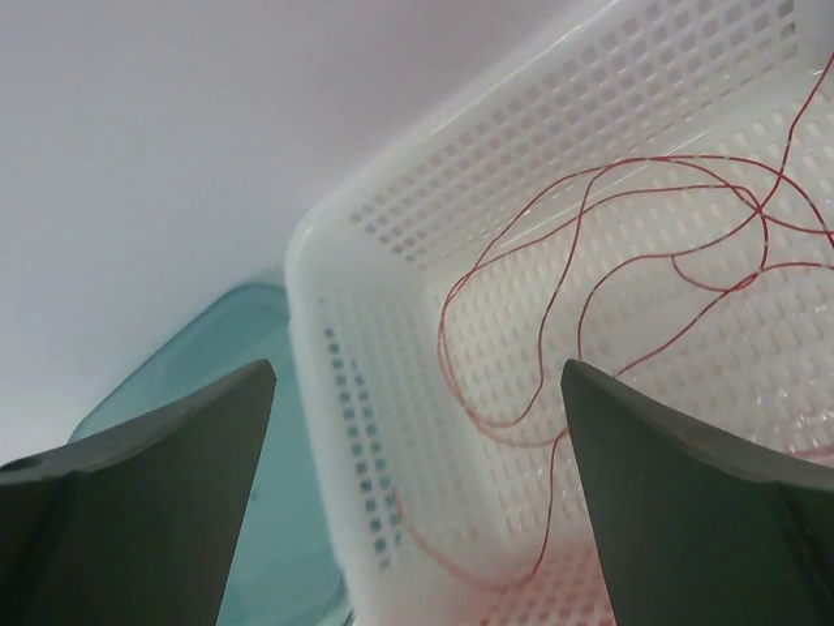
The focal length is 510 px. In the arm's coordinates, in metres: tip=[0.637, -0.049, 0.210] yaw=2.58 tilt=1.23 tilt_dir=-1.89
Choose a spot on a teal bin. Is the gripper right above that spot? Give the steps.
Teal bin: pixel (284, 579)
Going straight down, the gripper lands at: (592, 420)
Gap right in the image ≈ -0.263 m
Gap up in the image ≈ -0.118 m
Image right, in the arm's axes = (cos(yaw), sin(yaw)) = (cos(2.58), sin(2.58)) = (-0.846, 0.533)
Image up, in the arm's axes = (-sin(yaw), cos(yaw)) = (-0.533, -0.846)
Move = gap right × image right + gap up × image up = -0.263 × (-0.846, 0.533) + (-0.118) × (-0.533, -0.846) = (0.285, -0.040) m
Goal = tip + move = (0.637, -0.049) + (0.285, -0.040) = (0.922, -0.089) m
Distance to move = √(0.285² + (-0.040)²) = 0.288 m
Lined up (within 0.02 m)? 0.288 ≥ 0.02, so no
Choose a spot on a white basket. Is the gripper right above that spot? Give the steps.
White basket: pixel (641, 77)
Going straight down, the gripper lands at: (592, 420)
Gap right in the image ≈ 0.058 m
Gap up in the image ≈ 0.173 m
Image right, in the arm's axes = (cos(yaw), sin(yaw)) = (cos(2.58), sin(2.58)) = (-0.846, 0.533)
Image up, in the arm's axes = (-sin(yaw), cos(yaw)) = (-0.533, -0.846)
Move = gap right × image right + gap up × image up = 0.058 × (-0.846, 0.533) + 0.173 × (-0.533, -0.846) = (-0.141, -0.115) m
Goal = tip + move = (0.637, -0.049) + (-0.141, -0.115) = (0.496, -0.164) m
Distance to move = √((-0.141)² + (-0.115)²) = 0.182 m
Lined up (within 0.02 m)? 0.182 ≥ 0.02, so no
